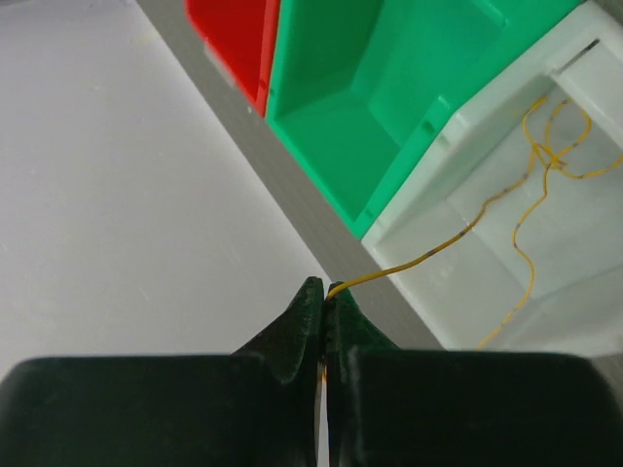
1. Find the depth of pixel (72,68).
around 63.9 cm
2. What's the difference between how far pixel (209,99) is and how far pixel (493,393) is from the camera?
around 60.1 cm
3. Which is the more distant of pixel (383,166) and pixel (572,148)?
pixel (383,166)
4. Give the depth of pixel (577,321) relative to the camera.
around 20.6 cm
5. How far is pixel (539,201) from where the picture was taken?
around 25.3 cm
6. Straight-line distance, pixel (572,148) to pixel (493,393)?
around 23.5 cm
